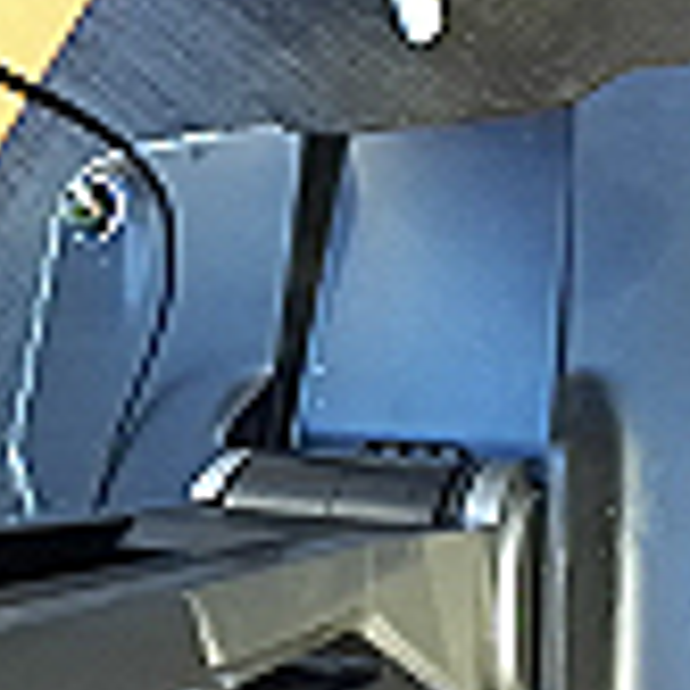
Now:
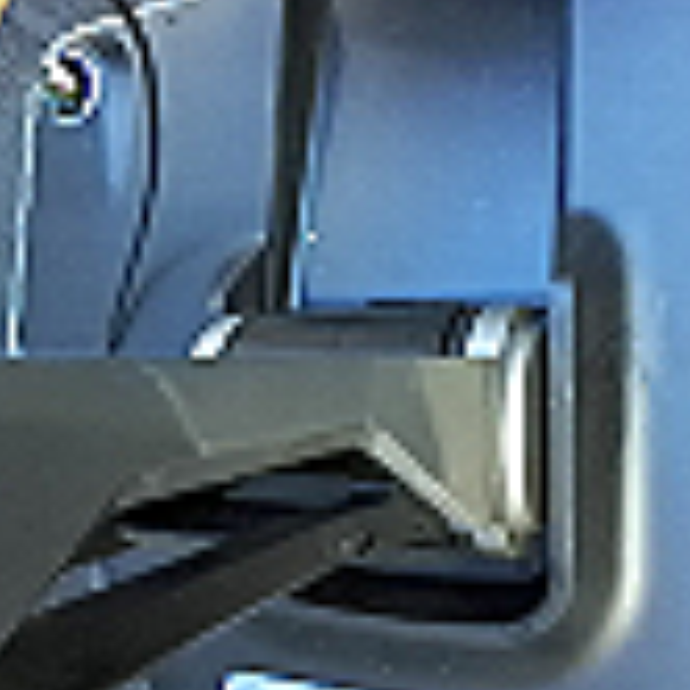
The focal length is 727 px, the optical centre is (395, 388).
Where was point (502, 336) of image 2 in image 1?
[502, 495]
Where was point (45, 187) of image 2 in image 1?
[62, 293]
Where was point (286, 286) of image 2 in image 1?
[290, 415]
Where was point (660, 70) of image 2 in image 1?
[660, 245]
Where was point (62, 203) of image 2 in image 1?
[77, 317]
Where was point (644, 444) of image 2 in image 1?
[636, 610]
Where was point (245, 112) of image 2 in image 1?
[261, 247]
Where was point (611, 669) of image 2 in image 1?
out of view
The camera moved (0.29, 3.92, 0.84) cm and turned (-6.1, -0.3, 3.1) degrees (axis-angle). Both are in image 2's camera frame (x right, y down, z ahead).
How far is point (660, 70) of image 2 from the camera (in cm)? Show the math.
Match in image 1: (660, 245)
Lens distortion: small
Corrected for the turn = (660, 245) rotated by (6.1, 0.3, -3.1) degrees = (661, 147)
Parallax in y = 147 - 70 = 77 px
Pixels from centre = 147 - 388 = -241 px
Depth = (focal length × move down - pixels from centre × move ahead) / parallax = (727 × 3.92 - (-241) × 0.84) / 77 = (2849.84 - (-202.44)) / 77 = 3052.28 / 77 = 39.6 cm
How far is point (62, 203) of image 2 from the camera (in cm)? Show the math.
Match in image 1: (77, 317)
Lens distortion: small
Corrected for the turn = (77, 317) rotated by (6.1, 0.3, -3.1) degrees = (71, 256)
Parallax in y = 256 - 203 = 53 px
Pixels from centre = 256 - 388 = -132 px
Depth = (focal length × move down - pixels from centre × move ahead) / parallax = (727 × 3.92 - (-132) × 0.84) / 53 = (2849.84 - (-110.88)) / 53 = 2960.72 / 53 = 55.9 cm
